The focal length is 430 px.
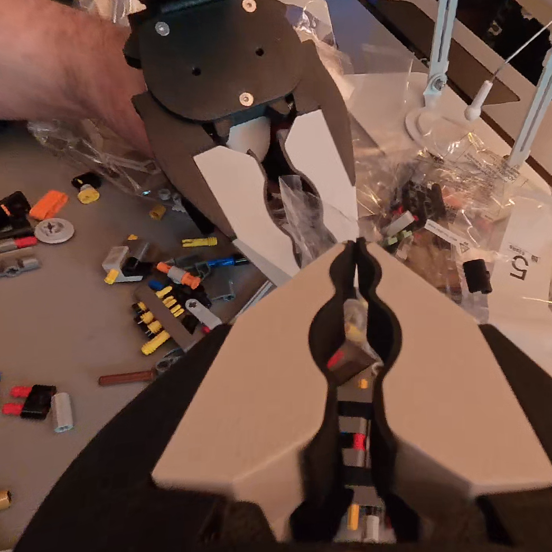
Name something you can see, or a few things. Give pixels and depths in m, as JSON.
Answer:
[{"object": "white stand", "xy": [442, 84], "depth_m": 0.446}, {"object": "bag", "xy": [302, 211], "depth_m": 0.205}]

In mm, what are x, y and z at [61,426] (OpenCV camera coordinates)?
(-91, 67, 209)

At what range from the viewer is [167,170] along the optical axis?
200 mm

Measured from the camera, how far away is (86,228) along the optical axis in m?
0.285

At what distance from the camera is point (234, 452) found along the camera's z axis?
69 mm

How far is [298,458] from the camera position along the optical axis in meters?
0.068

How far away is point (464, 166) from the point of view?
1.209 ft

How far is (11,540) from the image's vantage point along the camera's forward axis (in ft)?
0.617

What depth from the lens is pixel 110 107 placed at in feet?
0.808

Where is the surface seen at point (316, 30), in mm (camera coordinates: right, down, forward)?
(44, -235, 411)

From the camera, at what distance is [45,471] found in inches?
8.02
